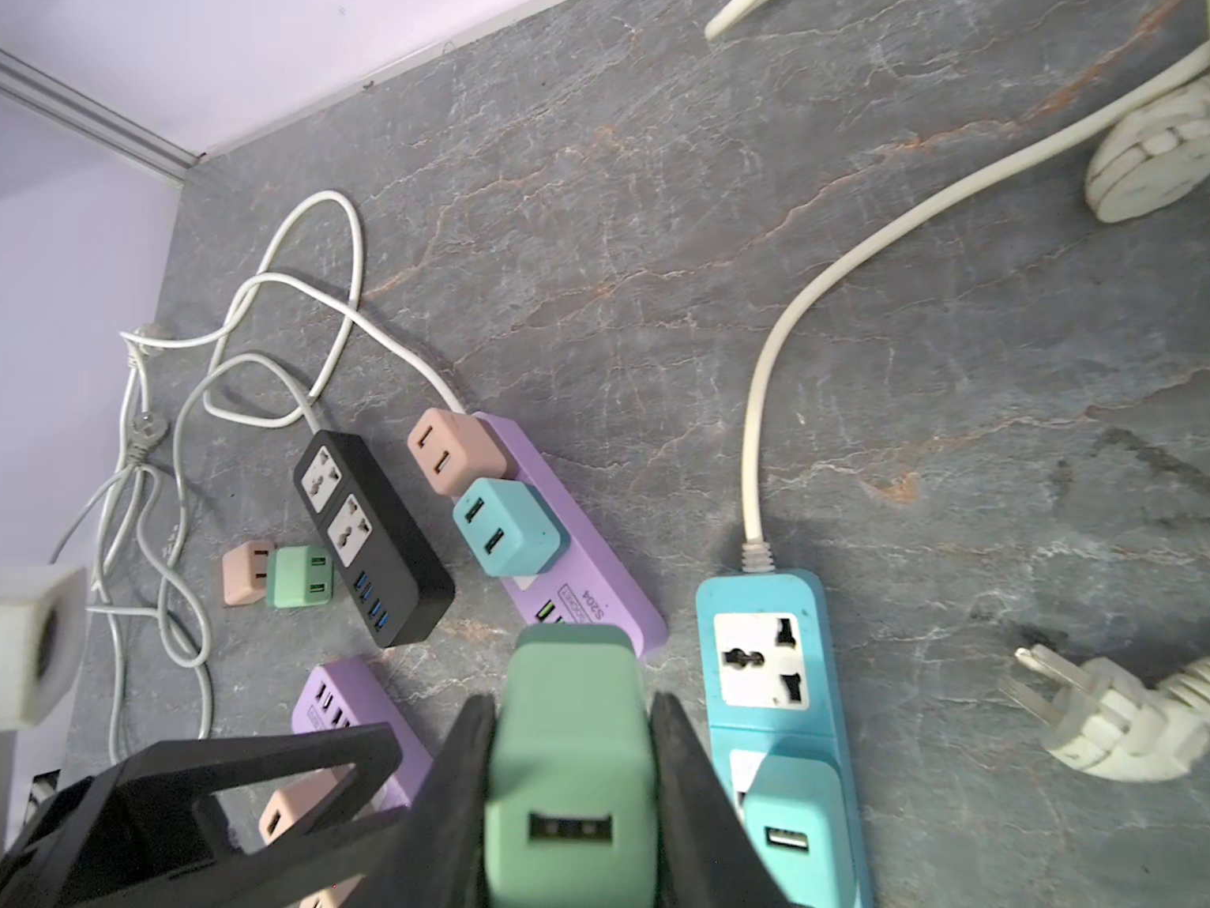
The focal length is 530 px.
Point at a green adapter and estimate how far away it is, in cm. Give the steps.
Location: (571, 797)
Edge pixels: (489, 768), (655, 768)
Size in pixels = 655 - 489 = 166 px
Real size: about 2.5 cm
Distance = focal length * real size / size in pixels = 530 * 2.5 / 166 = 8.0 cm
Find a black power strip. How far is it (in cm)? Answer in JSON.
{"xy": [397, 580], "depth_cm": 33.0}
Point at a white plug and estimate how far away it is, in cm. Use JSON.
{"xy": [1124, 731], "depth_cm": 16.1}
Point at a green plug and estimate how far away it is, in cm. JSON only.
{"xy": [298, 563], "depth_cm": 39.4}
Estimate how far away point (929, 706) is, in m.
0.211
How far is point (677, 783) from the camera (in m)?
0.072
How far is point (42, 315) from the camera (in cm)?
62.3
